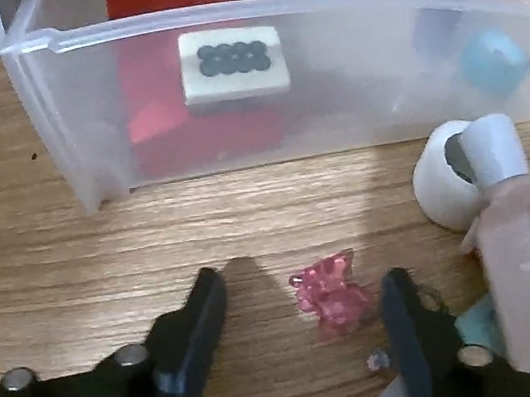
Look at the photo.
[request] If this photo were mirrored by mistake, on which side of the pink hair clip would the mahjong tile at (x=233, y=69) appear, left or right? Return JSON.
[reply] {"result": "right"}
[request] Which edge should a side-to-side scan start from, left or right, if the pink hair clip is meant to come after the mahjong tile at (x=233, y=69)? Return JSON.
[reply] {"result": "left"}
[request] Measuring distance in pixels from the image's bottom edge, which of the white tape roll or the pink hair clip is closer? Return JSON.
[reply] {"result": "the pink hair clip"}
